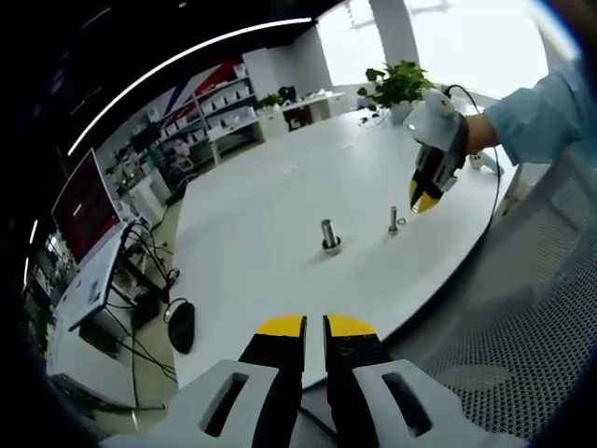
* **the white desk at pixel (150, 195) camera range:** 268.3 centimetres
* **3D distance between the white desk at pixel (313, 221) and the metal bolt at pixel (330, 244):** 10.9 centimetres
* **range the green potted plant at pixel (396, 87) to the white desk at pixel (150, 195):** 384.1 centimetres
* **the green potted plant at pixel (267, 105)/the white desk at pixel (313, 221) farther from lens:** the green potted plant
